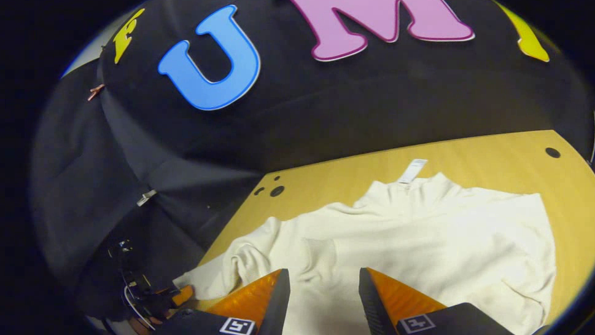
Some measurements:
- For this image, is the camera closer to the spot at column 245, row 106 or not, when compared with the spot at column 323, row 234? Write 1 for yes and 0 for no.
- 0
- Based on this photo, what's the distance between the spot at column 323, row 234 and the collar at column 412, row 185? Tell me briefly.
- approx 225 mm
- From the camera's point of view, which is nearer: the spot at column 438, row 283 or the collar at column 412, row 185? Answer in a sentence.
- The spot at column 438, row 283 is the nearer one.
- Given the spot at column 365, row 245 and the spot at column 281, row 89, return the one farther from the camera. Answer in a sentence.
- That would be the spot at column 281, row 89.
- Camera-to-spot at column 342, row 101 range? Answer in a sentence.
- It's 450 mm away.
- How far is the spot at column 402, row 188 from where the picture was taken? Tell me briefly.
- Looks like 384 mm.
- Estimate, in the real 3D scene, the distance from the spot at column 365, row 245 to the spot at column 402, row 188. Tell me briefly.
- Estimated: 173 mm.
